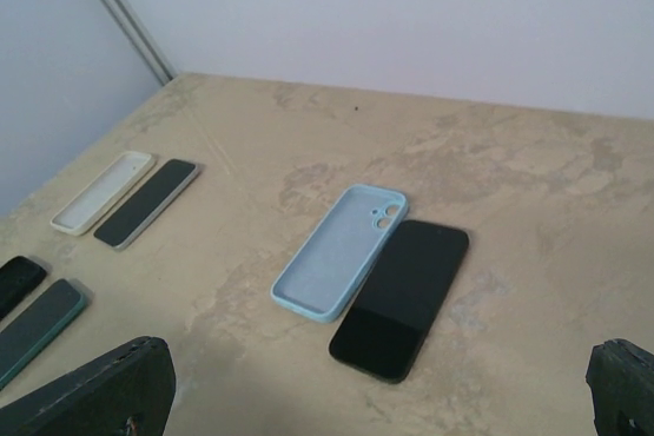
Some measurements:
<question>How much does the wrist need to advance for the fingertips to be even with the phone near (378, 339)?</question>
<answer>~21.0 centimetres.</answer>
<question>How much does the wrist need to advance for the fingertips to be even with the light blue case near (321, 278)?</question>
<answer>~28.3 centimetres.</answer>
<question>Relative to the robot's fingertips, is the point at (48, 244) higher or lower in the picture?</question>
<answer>Higher.</answer>
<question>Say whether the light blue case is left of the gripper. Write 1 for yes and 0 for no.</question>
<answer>1</answer>
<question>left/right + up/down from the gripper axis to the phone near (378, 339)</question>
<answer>Left 0.2 centimetres / down 18.4 centimetres.</answer>
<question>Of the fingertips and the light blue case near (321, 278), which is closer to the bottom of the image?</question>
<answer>The fingertips.</answer>
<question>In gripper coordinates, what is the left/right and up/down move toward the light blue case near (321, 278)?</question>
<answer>Left 5.7 centimetres / down 17.8 centimetres.</answer>
